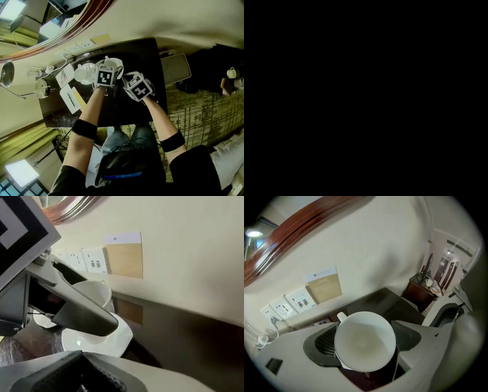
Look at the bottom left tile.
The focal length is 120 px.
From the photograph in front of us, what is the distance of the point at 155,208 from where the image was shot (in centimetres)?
21.1

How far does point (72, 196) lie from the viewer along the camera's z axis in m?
0.231

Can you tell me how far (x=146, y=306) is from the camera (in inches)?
12.68

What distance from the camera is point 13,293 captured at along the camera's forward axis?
0.232 ft

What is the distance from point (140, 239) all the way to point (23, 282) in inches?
10.10

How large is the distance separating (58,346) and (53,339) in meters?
0.029

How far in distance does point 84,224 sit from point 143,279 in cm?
23.0

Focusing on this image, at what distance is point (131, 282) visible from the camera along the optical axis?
0.347 metres

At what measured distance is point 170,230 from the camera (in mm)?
225

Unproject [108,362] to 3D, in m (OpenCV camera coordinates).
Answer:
(-0.007, 0.047, 0.075)

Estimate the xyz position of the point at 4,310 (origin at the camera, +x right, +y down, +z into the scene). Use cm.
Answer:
(-10.7, 1.7, 7.1)

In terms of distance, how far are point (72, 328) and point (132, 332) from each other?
0.574 feet

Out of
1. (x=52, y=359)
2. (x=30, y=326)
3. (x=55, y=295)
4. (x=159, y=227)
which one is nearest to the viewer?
(x=52, y=359)

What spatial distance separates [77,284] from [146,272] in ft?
0.630

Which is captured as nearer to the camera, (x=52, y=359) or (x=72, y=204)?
(x=52, y=359)

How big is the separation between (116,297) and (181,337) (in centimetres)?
20.6

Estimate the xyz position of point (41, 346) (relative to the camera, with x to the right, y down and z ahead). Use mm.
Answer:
(-189, 133, 224)

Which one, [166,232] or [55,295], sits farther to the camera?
[166,232]

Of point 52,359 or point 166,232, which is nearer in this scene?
point 52,359

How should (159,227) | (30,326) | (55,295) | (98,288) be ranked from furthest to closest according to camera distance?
(30,326) > (159,227) > (98,288) > (55,295)

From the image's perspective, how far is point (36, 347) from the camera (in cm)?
21.9

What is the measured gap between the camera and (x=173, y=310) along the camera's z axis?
0.302 metres

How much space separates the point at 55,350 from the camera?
0.218 meters
